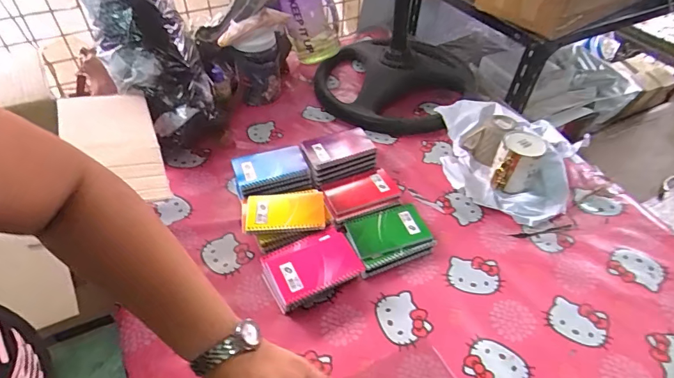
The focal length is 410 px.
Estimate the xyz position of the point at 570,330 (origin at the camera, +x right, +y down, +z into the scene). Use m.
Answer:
(0.342, 0.207, 0.601)

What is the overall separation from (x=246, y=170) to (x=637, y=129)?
48.54 inches

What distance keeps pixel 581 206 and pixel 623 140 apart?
67.8 cm

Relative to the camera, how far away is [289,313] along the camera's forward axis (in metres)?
0.615

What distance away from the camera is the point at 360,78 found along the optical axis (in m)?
1.082

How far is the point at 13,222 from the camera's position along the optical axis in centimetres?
32.2

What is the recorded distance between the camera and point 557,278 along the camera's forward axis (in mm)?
660

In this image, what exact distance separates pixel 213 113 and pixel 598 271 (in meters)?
0.762

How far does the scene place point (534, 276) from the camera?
659mm

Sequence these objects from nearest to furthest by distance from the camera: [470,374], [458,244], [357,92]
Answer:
[470,374] → [458,244] → [357,92]

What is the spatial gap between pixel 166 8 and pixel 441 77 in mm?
623

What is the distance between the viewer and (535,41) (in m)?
0.906

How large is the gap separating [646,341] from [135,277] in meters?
0.672

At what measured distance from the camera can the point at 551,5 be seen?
0.848 meters

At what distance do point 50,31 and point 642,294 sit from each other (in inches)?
48.14

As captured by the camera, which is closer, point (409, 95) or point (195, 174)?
point (195, 174)

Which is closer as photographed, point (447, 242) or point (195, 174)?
point (447, 242)

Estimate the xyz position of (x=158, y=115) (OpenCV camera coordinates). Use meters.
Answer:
(-0.348, -0.143, 0.803)

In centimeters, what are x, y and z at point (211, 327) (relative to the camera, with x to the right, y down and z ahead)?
(-11.4, 12.7, 37.5)

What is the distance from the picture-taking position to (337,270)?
2.036 feet

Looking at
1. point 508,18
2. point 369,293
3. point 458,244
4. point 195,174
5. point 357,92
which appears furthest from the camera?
point 357,92

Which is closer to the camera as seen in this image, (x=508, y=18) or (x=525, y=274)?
(x=525, y=274)

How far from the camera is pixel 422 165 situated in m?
0.842
